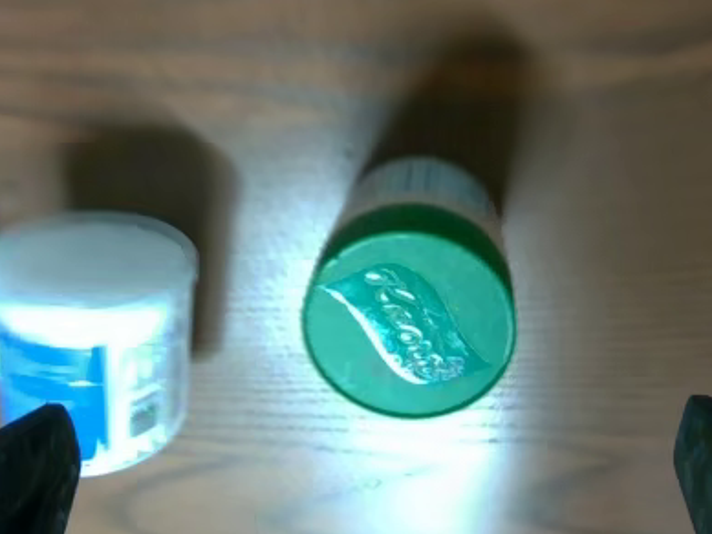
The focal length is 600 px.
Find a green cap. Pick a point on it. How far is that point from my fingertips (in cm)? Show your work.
Where the fingertips would meet: at (364, 453), depth ≈ 9.5 cm
Green cap: at (410, 295), depth ≈ 16.8 cm
Forward = object depth − fingertip depth = 16.8 − 9.5 = 7.3 cm
Right of the fingertips ≈ 1.3 cm
Down from the fingertips ≈ -1.8 cm
Distance = √(forward² + right² + down²) = √(7.3² + 1.3² + (-1.8)²) = 7.6 cm
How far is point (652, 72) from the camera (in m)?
0.22
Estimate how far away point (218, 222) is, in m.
0.27
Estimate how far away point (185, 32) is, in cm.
24.0
